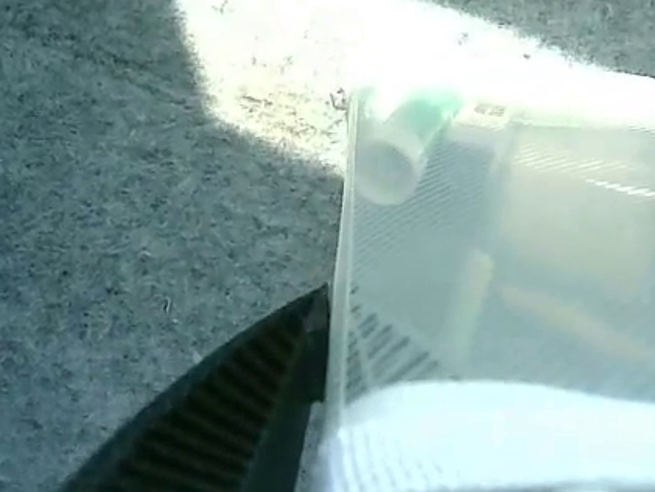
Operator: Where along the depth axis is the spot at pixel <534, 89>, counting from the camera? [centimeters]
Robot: 26.6
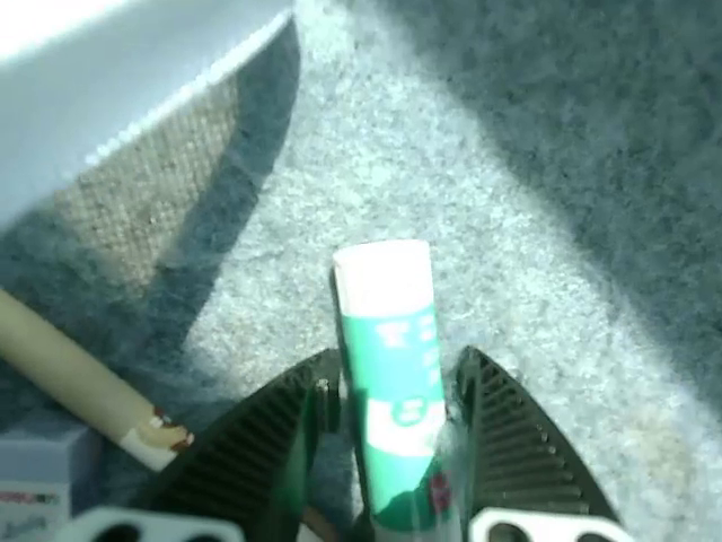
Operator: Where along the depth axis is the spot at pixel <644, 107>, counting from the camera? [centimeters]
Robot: 11.6
